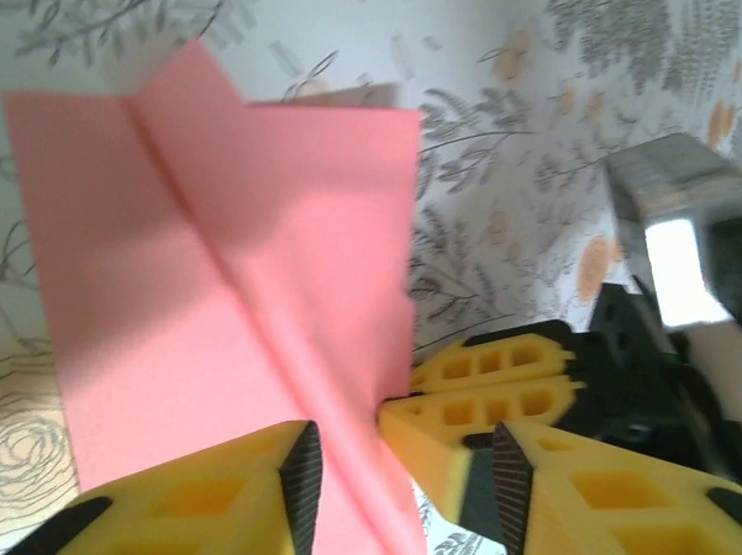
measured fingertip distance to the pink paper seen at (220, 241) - 6.3 cm.
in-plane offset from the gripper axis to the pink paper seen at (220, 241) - 4.5 cm left; 2.7 cm up.
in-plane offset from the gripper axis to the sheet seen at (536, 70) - 5.3 cm right; 5.9 cm up.
